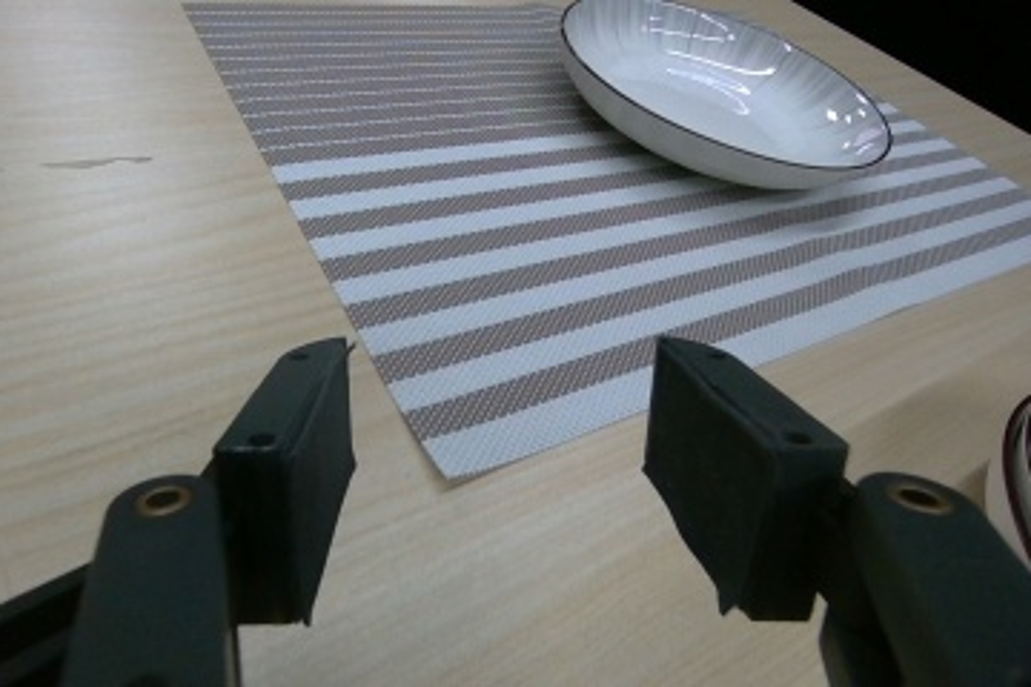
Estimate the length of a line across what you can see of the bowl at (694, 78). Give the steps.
Actual span ≈ 17.4 cm
Edges: (562, 32), (881, 160)
Span in pixels = √((881 - 562)² + (160 - 32)²) = 344 px
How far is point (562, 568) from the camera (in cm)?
16.1
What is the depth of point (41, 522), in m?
0.142
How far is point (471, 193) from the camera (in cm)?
26.4
